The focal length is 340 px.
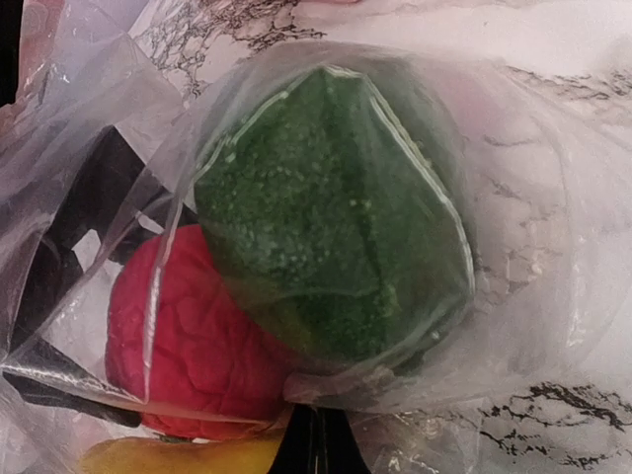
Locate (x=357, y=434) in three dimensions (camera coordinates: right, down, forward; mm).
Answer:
(16, 65, 96)

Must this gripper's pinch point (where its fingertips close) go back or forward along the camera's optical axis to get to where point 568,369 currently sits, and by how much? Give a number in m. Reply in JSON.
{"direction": "back", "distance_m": 0.027}

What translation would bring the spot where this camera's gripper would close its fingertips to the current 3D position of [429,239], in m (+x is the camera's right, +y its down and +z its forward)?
(0.035, -0.050, 0.004)

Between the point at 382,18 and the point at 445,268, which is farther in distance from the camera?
the point at 382,18

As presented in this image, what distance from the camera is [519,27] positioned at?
93 mm

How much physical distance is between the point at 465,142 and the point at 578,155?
3.7cm

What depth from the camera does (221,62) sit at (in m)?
0.209

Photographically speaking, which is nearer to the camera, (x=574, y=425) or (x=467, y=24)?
(x=574, y=425)

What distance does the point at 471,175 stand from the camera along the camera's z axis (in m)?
0.096

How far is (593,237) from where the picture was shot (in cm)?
7.0

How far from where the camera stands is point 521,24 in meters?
0.092

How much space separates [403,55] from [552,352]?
0.118 meters

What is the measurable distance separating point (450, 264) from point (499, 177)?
30mm

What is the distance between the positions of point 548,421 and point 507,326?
0.099 ft

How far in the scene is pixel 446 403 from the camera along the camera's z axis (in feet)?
0.276

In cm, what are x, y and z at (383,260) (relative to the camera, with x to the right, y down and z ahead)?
(2.3, 0.8, 10.2)

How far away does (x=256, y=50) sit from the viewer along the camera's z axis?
185 mm

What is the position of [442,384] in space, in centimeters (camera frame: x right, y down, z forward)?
(3.9, 4.3, 8.7)

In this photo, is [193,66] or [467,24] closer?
[467,24]

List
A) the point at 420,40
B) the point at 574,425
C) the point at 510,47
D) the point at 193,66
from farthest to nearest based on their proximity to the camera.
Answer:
1. the point at 193,66
2. the point at 420,40
3. the point at 510,47
4. the point at 574,425

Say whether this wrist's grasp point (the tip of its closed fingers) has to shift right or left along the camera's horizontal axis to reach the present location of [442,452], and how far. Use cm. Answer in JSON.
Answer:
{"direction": "right", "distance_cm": 3.8}

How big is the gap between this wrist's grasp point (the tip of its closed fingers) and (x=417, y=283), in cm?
4.9

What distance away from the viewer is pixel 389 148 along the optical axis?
0.108 metres

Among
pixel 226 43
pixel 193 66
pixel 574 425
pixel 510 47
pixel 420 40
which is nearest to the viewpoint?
pixel 574 425

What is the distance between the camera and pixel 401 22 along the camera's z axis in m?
0.126
